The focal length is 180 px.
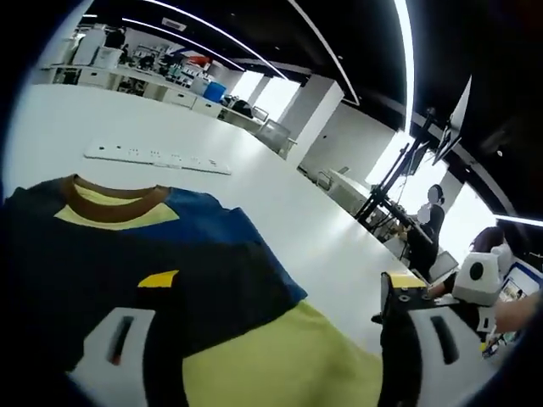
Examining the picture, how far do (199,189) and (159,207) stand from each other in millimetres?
94

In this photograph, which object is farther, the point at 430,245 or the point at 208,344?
the point at 430,245

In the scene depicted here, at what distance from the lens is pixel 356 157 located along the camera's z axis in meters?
4.25

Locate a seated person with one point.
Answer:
(428, 223)

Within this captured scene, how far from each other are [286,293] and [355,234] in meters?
0.37

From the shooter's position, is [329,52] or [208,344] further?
[329,52]

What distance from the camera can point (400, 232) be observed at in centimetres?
137.6

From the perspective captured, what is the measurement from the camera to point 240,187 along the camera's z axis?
0.33m

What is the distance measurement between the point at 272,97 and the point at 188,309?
5848 millimetres

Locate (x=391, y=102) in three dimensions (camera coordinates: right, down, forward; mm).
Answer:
(2454, -2146, 2938)

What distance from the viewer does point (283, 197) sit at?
402 mm

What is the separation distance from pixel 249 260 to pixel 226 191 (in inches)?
5.93

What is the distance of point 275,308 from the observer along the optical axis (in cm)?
13.9

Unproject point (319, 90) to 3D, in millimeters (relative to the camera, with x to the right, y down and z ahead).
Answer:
(921, -2558, 3554)

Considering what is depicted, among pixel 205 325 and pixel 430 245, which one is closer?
pixel 205 325

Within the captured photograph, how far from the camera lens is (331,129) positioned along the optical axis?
14.892ft

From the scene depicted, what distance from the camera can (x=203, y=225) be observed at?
0.18 meters

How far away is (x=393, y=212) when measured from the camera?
69.5cm
